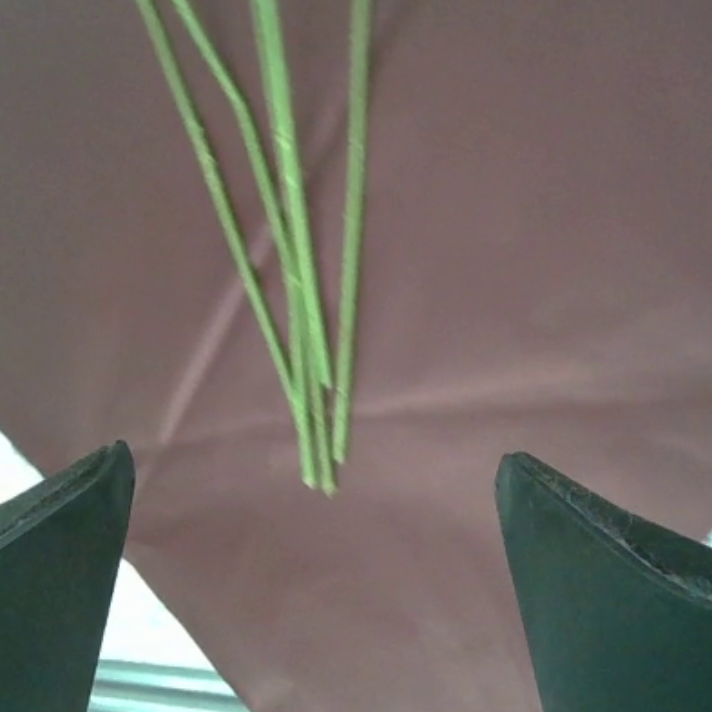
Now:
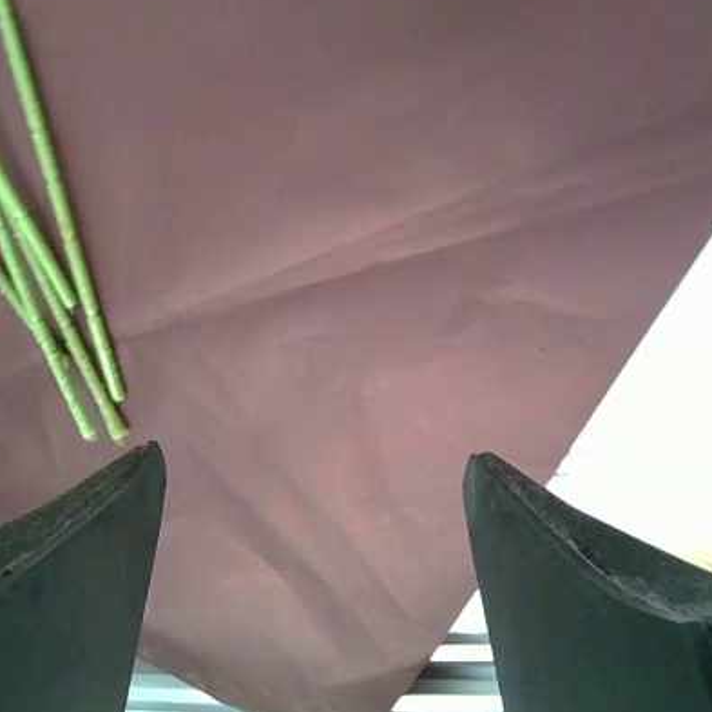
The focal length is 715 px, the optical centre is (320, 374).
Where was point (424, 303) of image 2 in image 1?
[600, 435]
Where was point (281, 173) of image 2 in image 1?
[520, 329]
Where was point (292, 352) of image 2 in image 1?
[490, 451]
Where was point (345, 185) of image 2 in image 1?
[563, 346]
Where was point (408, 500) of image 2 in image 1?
hidden
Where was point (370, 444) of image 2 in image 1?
hidden
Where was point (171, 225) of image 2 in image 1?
[426, 346]
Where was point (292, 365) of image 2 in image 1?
[487, 461]
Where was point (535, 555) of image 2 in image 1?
on the gripper
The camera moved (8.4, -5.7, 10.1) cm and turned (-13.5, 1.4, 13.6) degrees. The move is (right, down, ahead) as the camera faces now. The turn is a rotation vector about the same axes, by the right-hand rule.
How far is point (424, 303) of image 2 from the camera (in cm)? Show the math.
Match in image 1: (600, 435)
Lens distortion: small
Without the rotation = (600, 435) rotated by (13.5, -1.4, -13.6) degrees = (572, 201)
Shift in x = 572 - 424 = 148 px
Pixels from centre = 572 - 320 = 252 px
Depth = (focal length * move right - pixels from centre * move ahead) / shift = (715 * 8.4 - 252 * 10.1) / 148 = (6006 - 2545.2) / 148 = 3460.8 / 148 = 23.4 cm
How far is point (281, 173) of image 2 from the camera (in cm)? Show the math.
Match in image 1: (520, 329)
Lens distortion: small
Without the rotation = (520, 329) rotated by (13.5, -1.4, -13.6) degrees = (474, 110)
Shift in x = 474 - 281 = 193 px
Pixels from centre = 474 - 320 = 154 px
Depth = (focal length * move right - pixels from centre * move ahead) / shift = (715 * 8.4 - 154 * 10.1) / 193 = (6006 - 1555.4) / 193 = 4450.6 / 193 = 23.1 cm
